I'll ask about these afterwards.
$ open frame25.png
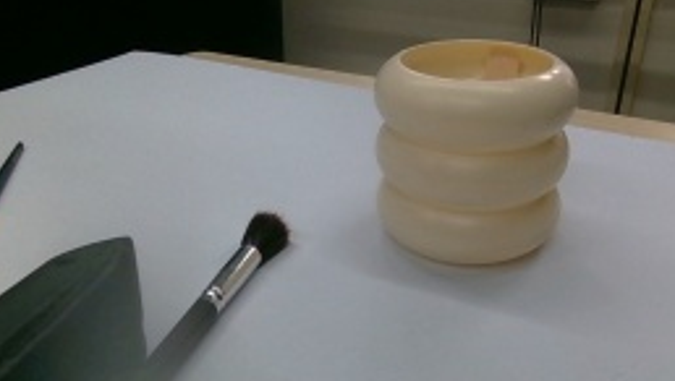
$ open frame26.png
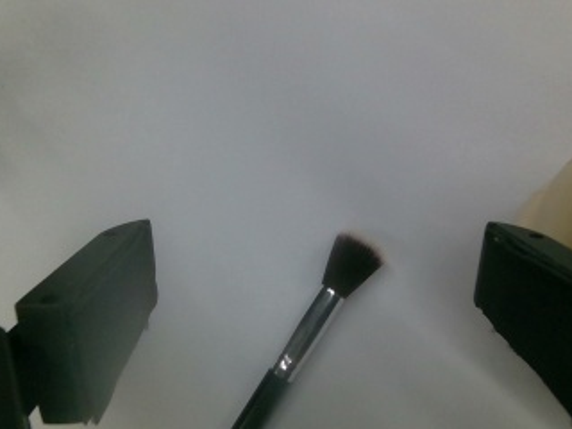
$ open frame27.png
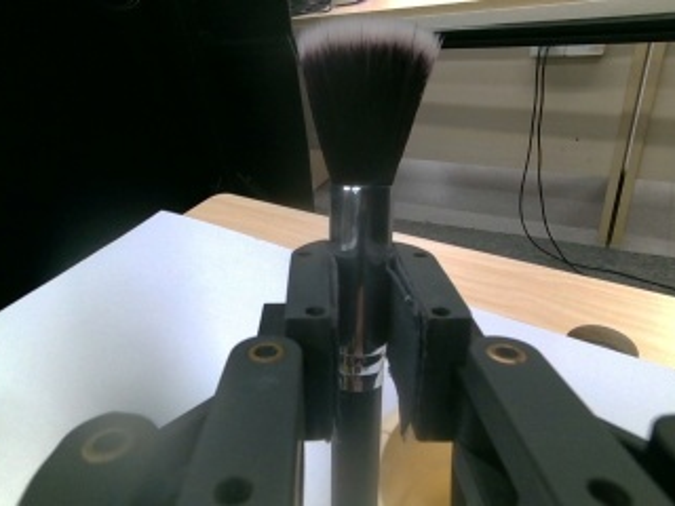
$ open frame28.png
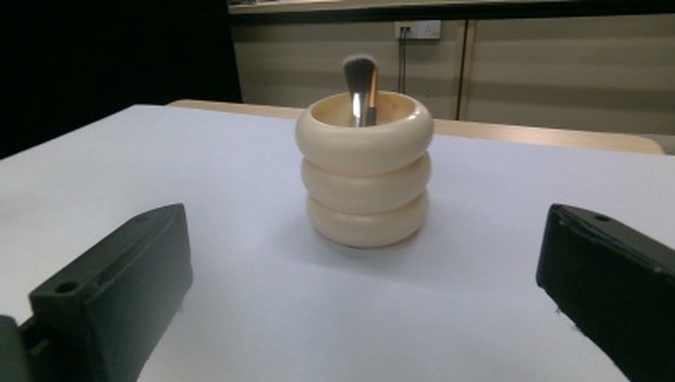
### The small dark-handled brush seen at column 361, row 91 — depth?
Roughly 29.0 cm.

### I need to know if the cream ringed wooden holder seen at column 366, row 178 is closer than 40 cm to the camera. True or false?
True.

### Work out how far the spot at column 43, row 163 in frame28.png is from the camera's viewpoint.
47.1 cm, roughly.

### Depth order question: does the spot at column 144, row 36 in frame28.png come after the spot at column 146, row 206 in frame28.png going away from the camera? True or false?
True.

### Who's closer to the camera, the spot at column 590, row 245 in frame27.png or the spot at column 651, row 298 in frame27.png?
I'd say the spot at column 651, row 298 in frame27.png.

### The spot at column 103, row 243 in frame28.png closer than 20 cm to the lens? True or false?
True.

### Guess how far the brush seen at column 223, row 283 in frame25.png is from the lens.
Close to 27.9 cm.

